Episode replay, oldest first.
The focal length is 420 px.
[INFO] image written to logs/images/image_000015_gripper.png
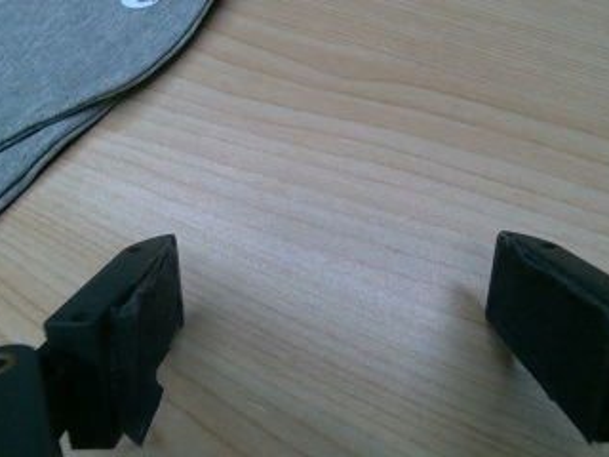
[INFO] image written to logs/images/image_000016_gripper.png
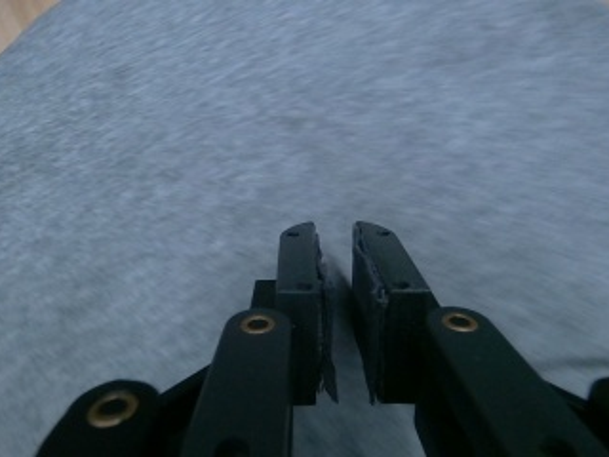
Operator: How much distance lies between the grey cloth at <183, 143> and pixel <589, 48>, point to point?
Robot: 15.6 centimeters
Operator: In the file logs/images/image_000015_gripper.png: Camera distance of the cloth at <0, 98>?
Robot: 13.9 centimeters
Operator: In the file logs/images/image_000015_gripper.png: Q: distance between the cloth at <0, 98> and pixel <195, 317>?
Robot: 10.7 centimeters
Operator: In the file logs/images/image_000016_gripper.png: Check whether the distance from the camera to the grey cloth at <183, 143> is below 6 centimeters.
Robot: No
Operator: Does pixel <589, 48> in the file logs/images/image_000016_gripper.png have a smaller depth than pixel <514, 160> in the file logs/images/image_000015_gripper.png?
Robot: No
